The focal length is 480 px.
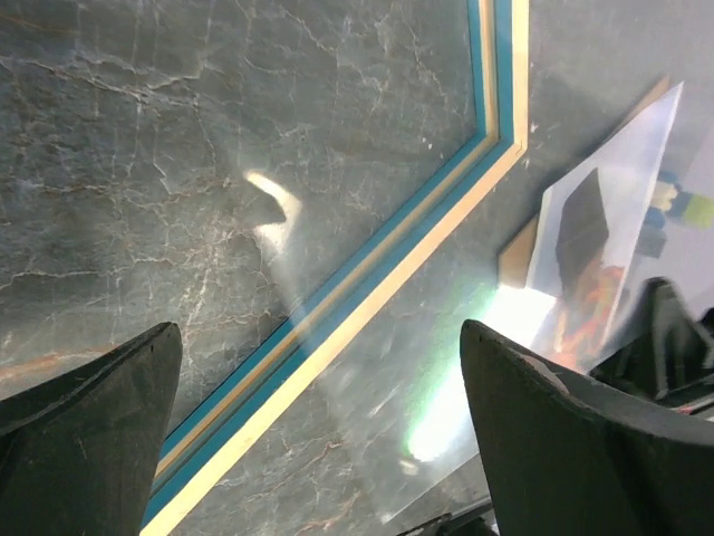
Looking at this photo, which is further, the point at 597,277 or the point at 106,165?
the point at 597,277

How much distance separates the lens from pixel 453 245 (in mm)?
310

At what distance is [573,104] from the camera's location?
366mm

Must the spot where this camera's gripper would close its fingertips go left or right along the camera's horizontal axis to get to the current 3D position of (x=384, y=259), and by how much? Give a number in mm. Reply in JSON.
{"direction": "right", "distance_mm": 25}

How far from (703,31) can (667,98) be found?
0.11 meters

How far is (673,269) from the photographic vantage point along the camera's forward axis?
82.7 centimetres

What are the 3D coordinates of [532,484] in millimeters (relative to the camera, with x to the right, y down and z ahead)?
(35, 43, 99)

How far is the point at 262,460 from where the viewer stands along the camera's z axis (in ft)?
0.81

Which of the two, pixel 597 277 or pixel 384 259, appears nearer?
pixel 384 259

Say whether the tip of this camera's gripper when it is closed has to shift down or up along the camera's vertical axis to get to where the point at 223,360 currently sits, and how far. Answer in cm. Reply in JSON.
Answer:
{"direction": "down", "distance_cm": 2.0}

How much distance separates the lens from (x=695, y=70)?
588mm

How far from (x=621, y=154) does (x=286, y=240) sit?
1.340 feet

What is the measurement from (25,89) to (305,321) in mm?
140

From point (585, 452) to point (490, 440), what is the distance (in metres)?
0.04

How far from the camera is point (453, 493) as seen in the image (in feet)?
1.73

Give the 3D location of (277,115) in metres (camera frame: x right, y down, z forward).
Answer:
(-0.029, -0.055, 0.174)

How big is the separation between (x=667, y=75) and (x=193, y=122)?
534 millimetres

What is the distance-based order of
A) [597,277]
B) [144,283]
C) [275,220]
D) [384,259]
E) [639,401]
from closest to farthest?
[639,401] → [144,283] → [275,220] → [384,259] → [597,277]

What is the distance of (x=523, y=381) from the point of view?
0.336 feet

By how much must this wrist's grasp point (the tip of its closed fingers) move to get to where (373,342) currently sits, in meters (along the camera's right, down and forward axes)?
(0.021, 0.024, 0.135)

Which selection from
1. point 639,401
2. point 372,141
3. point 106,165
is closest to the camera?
point 639,401

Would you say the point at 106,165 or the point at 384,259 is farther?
the point at 384,259

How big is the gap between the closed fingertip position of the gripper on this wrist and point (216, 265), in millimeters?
55

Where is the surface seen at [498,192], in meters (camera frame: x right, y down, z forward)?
(0.093, -0.050, 0.329)

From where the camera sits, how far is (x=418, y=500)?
17.82 inches

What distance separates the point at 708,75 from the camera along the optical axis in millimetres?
650

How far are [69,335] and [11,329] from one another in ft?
0.06
